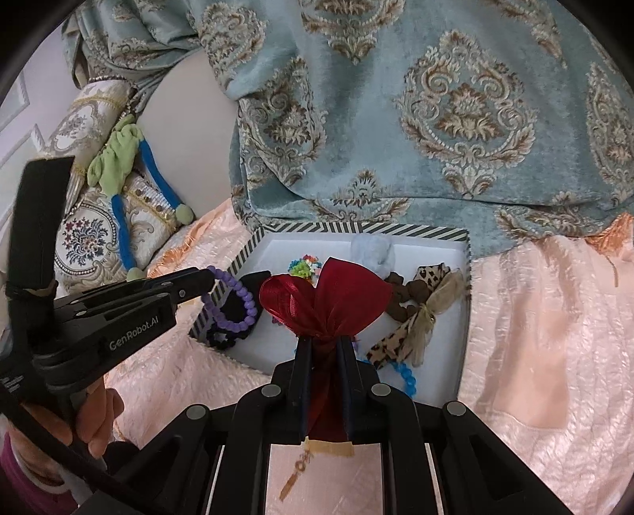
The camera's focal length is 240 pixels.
Input: What distance is the spot at (296, 157) from the camera at (centimeters)?
Output: Roughly 41.5 cm from the viewpoint.
Input: Compared with the spot at (390, 424), is the spot at (413, 363) farther from the camera?
Output: yep
Input: At what distance from the camera does the spot at (495, 151) appear (centimeters)?
Output: Roughly 23.9 cm.
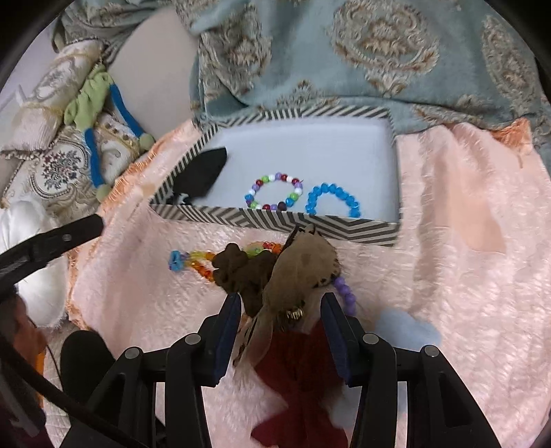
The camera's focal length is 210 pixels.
Input: What distance is the spot at (255, 94) from the camera at (centimeters)?
Output: Roughly 38.9 cm from the viewpoint.
Input: Compared with the spot at (219, 372), is the spot at (341, 270) farther from the camera?
Output: yep
Input: At what distance from the camera does the spot at (128, 344) appear (centimeters)?
Output: Roughly 19.1 cm.
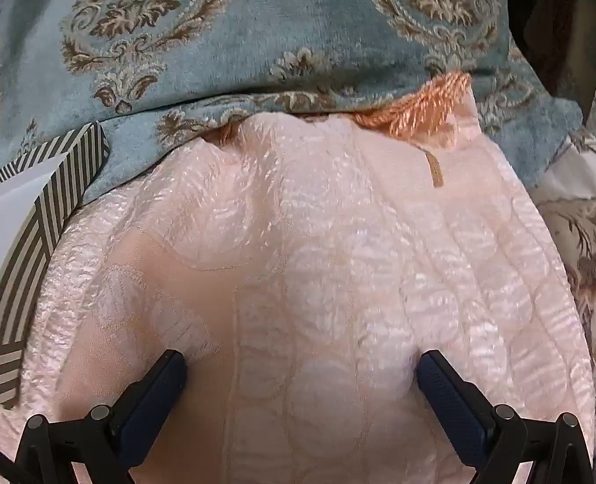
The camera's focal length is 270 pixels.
Input: What distance is the spot at (160, 169) from the camera at (centimeters)?
Output: Roughly 17.5 cm from the viewpoint.
Input: Compared with the spot at (248, 192), is the spot at (317, 391) farther from the camera?
Output: nope
Input: At what distance from the camera does the spot at (125, 381) appear (centimeters)?
Output: Roughly 8.7 cm.
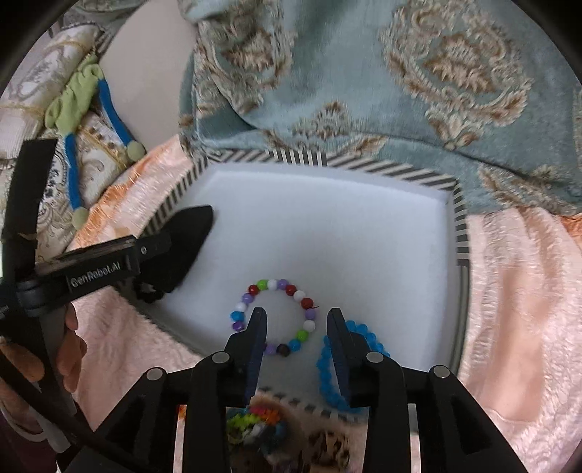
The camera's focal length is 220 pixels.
Input: What distance is the spot at (168, 229) from the camera at (centimeters)?
Output: Roughly 21.4 cm from the viewpoint.
Input: At what distance from the camera does the spot at (167, 94) appear (centimeters)?
Output: Roughly 37.8 cm.
